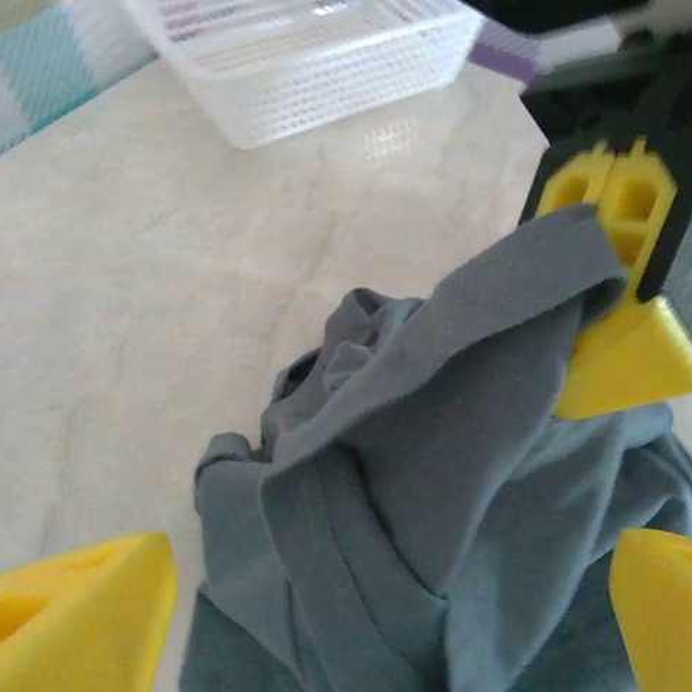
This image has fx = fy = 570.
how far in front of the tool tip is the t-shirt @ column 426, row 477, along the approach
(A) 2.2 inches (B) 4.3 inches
(A) 2.2 inches
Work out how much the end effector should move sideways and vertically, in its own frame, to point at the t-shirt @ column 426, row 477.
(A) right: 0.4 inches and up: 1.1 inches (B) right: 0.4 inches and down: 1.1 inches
(B) right: 0.4 inches and down: 1.1 inches
